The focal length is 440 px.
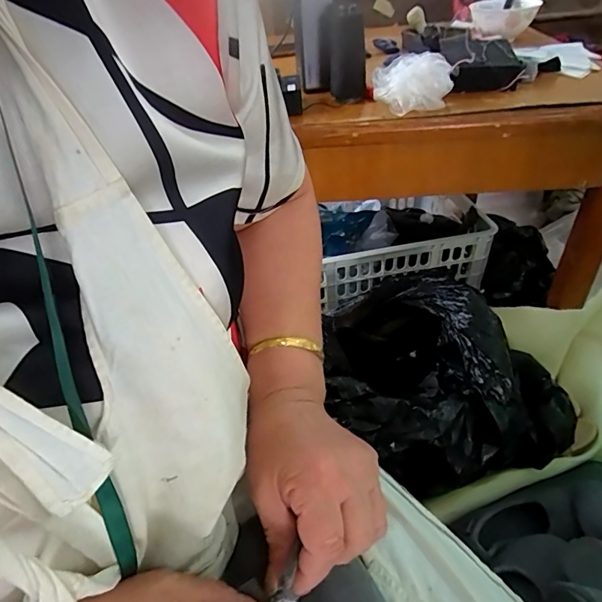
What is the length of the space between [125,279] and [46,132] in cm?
5.8

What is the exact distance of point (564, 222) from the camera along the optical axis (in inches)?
44.15

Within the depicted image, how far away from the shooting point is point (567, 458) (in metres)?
0.675

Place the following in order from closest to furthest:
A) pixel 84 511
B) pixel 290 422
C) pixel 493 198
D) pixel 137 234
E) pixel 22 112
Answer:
pixel 22 112, pixel 137 234, pixel 84 511, pixel 290 422, pixel 493 198

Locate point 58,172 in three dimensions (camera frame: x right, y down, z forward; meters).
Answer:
(-0.084, -0.045, 0.153)

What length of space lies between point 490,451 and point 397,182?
0.393 m

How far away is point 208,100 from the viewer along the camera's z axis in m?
0.197

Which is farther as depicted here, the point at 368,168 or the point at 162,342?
the point at 368,168

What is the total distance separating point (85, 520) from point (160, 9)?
0.221 meters

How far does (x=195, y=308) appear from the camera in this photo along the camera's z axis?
20.5 cm

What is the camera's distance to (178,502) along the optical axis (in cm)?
24.1

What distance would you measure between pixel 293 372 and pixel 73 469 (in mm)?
175

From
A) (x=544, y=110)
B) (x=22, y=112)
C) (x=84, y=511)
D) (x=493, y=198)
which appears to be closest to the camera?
(x=22, y=112)

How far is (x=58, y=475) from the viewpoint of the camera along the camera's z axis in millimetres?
172

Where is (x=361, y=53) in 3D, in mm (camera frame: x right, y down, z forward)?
(82, -338, 602)

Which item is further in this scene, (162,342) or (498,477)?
(498,477)

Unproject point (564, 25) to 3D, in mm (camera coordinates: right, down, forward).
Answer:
(720, -753, 1204)

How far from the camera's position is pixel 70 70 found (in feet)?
0.493

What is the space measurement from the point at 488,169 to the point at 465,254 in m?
0.332

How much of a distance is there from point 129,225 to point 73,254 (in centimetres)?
2.3

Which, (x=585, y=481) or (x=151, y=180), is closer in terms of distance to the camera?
(x=151, y=180)

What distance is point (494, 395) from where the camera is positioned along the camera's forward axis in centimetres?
61.3

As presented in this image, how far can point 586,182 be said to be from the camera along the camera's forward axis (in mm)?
626
